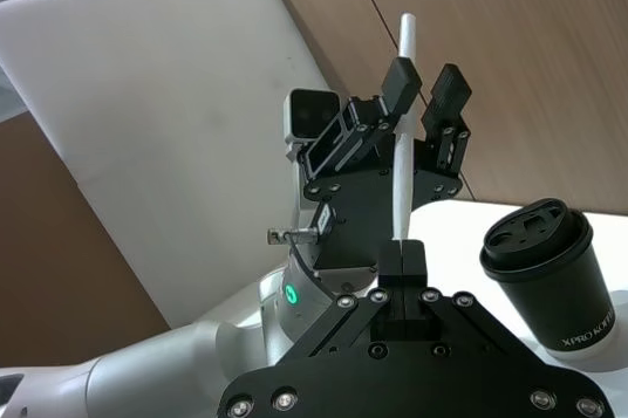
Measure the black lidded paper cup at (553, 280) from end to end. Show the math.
Physical size ≈ 11.5 cm
Edges: (519, 211), (588, 349)
Size in pixels = √((588 − 519)² + (349 − 211)²) = 154 px
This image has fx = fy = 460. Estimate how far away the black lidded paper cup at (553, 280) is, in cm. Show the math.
Depth = focal length × physical size / size in pixels = 460 × 11.5 / 154 = 34.4 cm
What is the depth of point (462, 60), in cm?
61.2
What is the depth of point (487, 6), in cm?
52.3
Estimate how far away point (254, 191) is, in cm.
97.5
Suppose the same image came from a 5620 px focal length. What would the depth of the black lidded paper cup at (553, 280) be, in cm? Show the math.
Depth = focal length × physical size / size in pixels = 5620 × 11.5 / 154 = 419.7 cm
